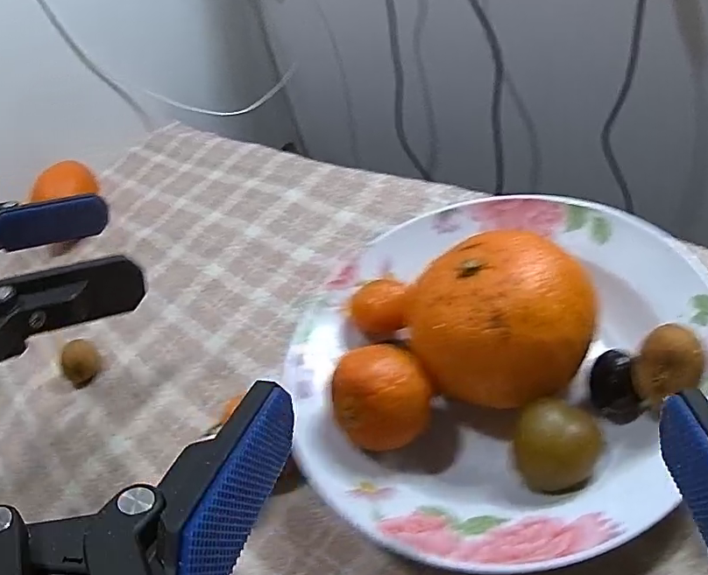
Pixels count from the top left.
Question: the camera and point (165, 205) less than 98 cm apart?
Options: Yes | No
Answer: Yes

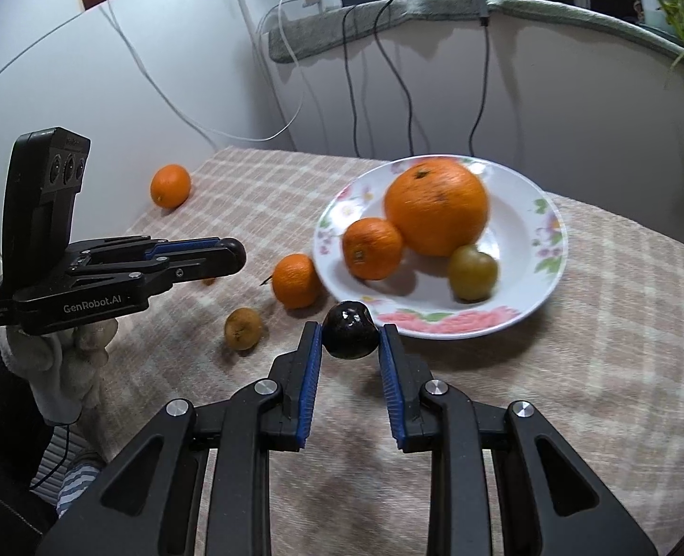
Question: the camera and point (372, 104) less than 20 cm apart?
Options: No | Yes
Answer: No

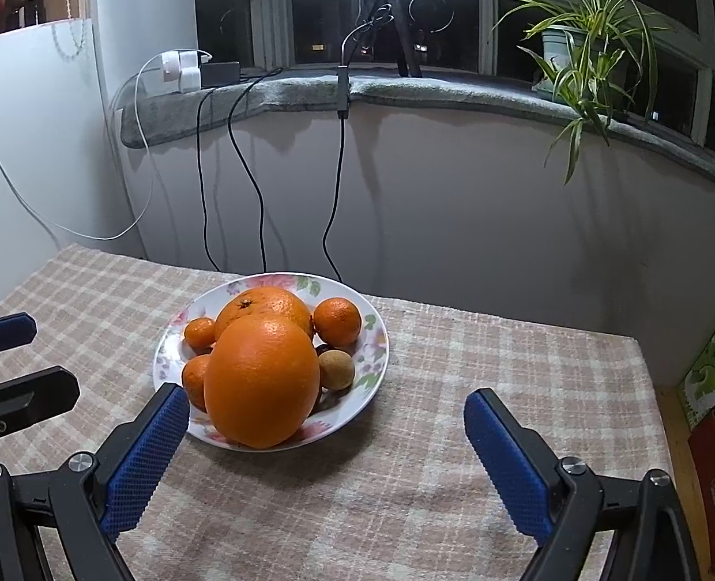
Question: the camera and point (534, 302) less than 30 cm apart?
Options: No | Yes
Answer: No

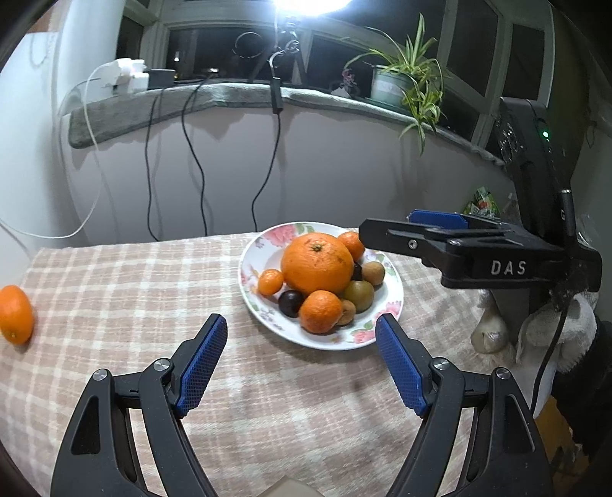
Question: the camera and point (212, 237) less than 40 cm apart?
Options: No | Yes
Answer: Yes

